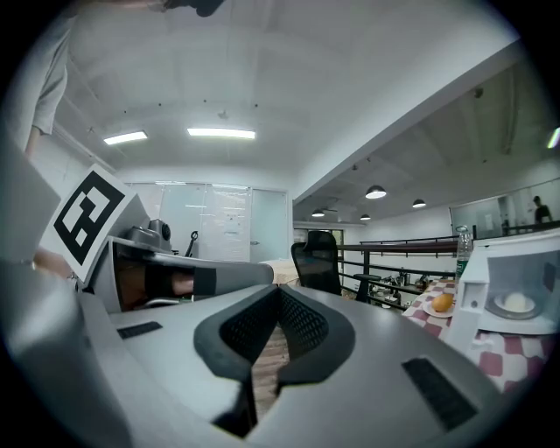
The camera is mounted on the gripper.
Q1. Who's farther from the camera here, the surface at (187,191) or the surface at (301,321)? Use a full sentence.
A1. Ranking the surface at (187,191) and the surface at (301,321) by depth, the farther comes out as the surface at (187,191).

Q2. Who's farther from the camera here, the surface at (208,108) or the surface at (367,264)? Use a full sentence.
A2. Ranking the surface at (208,108) and the surface at (367,264) by depth, the farther comes out as the surface at (208,108).

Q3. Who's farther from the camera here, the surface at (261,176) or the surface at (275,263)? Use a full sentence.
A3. Ranking the surface at (261,176) and the surface at (275,263) by depth, the farther comes out as the surface at (261,176).

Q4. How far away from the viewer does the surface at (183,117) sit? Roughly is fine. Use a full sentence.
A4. The camera is separated from the surface at (183,117) by 1.9 m.

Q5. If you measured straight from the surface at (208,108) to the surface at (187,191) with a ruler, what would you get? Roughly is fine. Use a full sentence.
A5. The surface at (187,191) lies at a distance from the surface at (208,108) of about 1.8 m.

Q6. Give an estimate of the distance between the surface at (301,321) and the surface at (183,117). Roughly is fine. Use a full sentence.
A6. The distance from the surface at (301,321) to the surface at (183,117) is 3.4 m.

